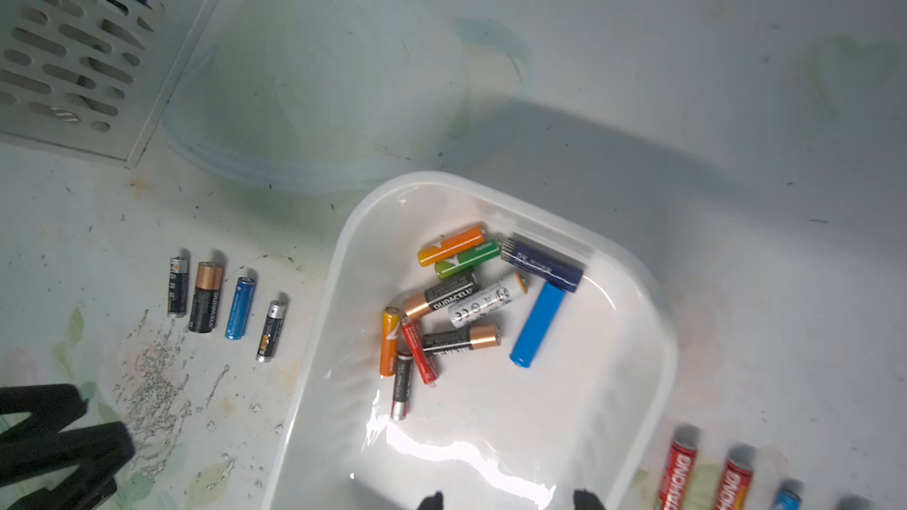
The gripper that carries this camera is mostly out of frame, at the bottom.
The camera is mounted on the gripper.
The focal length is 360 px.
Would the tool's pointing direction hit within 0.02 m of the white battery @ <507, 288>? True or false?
true
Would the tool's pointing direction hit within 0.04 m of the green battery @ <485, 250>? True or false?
true
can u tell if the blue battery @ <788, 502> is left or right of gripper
right
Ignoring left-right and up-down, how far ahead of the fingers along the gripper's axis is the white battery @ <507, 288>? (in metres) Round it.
0.14 m
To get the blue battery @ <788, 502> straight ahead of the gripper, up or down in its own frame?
down
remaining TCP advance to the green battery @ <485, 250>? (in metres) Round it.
0.15 m
